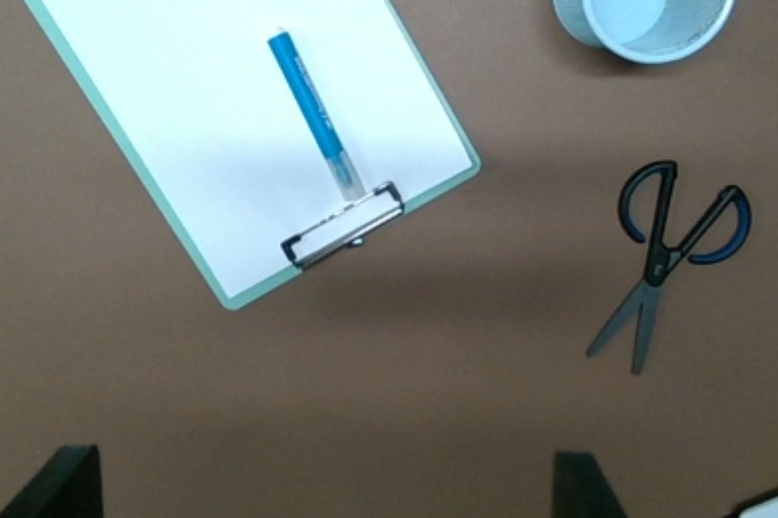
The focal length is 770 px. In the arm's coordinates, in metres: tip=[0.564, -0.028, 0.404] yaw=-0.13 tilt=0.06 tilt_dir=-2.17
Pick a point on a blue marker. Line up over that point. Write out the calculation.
Blue marker: at (285, 52)
Going straight down, the gripper lands at: (379, 178)
Offset right in the image ≈ -0.064 m
Offset up in the image ≈ 0.090 m
Image right, in the arm's axes = (cos(yaw), sin(yaw)) = (cos(-0.13), sin(-0.13)) = (0.992, -0.130)
Image up, in the arm's axes = (-sin(yaw), cos(yaw)) = (0.130, 0.992)
Move = offset right × image right + offset up × image up = -0.064 × (0.992, -0.130) + 0.090 × (0.130, 0.992) = (-0.052, 0.098) m
New position = tip + move = (0.564, -0.028) + (-0.052, 0.098) = (0.512, 0.070) m
Distance to move = √((-0.052)² + 0.098²) = 0.111 m
Lined up already (within 0.02 m)? 0.111 ≥ 0.02, so no
